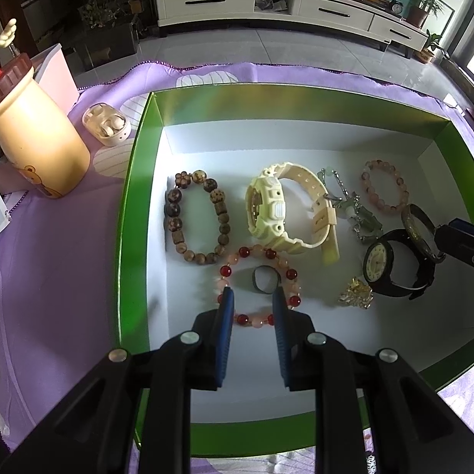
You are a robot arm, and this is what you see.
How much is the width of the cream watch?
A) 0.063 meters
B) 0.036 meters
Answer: A) 0.063 meters
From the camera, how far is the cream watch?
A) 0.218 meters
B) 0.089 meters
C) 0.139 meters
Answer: C) 0.139 meters
